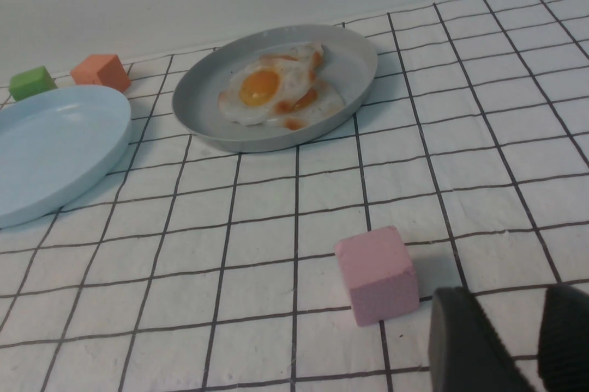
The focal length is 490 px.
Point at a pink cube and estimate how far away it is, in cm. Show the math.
Position in the image: (376, 267)
Opposite edges: (365, 233), (391, 316)
Size in the image = sqrt((391 - 365)^2 + (316 - 233)^2) = 87 px
Actual size: about 4.7 cm
Depth = focal length * actual size / size in the image = 490 * 4.7 / 87 = 26.5 cm
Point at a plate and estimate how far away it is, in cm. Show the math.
Position in the image: (347, 69)
Opposite edges: (176, 117), (377, 60)
Size in the image = sqrt((377 - 176)^2 + (117 - 60)^2) = 209 px
Actual size: about 18.3 cm
Depth = focal length * actual size / size in the image = 490 * 18.3 / 209 = 42.9 cm
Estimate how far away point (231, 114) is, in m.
0.431
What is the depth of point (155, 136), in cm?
44.7
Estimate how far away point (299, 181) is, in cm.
36.5
